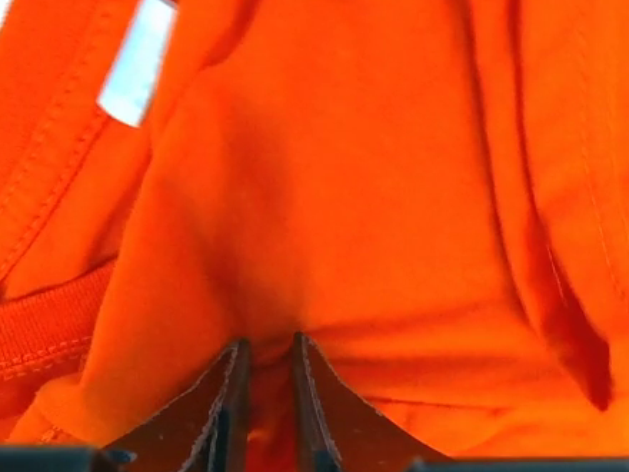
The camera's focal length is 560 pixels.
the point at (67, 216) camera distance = 12.5 cm
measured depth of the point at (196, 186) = 12.5 cm
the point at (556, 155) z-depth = 13.7 cm
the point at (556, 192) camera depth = 13.9 cm
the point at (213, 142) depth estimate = 12.4 cm
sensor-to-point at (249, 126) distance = 12.6 cm
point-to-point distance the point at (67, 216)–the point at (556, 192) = 11.5 cm
